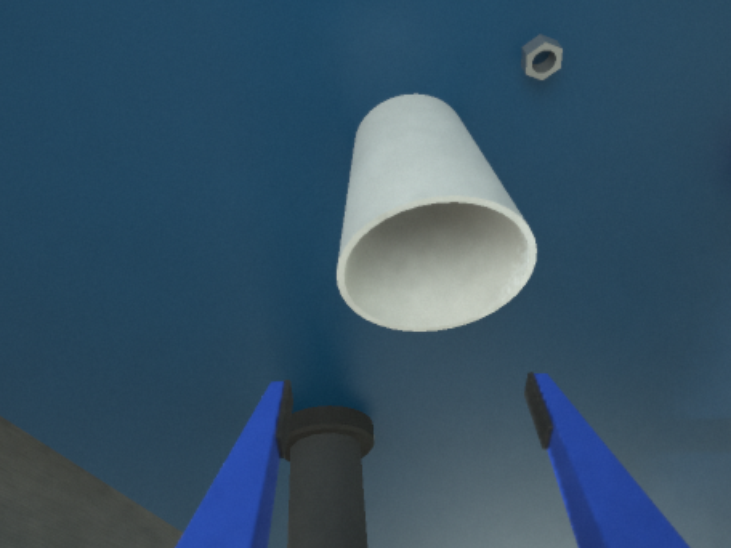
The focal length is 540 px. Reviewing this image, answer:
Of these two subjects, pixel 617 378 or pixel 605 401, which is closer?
pixel 617 378

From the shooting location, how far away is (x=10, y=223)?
0.987 ft

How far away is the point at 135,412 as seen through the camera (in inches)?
18.28

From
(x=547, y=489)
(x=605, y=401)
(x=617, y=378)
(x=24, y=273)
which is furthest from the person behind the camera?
(x=547, y=489)

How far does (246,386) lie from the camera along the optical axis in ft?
1.464

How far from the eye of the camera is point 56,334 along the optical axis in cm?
37.7

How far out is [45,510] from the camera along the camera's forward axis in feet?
2.212

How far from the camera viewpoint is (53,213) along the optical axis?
0.977ft

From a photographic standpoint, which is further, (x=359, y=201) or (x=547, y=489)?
(x=547, y=489)

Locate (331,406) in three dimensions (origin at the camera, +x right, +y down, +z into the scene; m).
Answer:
(-0.030, 0.117, 0.480)

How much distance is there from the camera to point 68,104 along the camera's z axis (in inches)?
9.85

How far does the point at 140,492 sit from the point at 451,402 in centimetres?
35.6

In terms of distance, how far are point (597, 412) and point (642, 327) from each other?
14.4 cm

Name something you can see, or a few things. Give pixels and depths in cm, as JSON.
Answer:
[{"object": "cup", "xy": [432, 242], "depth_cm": 27.2}, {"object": "nut", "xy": [544, 66], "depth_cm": 24.6}]

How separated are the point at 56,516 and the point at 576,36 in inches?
30.58

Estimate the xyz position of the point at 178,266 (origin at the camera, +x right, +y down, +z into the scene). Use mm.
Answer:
(-115, -5, 335)

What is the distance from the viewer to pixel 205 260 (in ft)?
1.091

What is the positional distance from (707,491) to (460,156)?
2.532ft
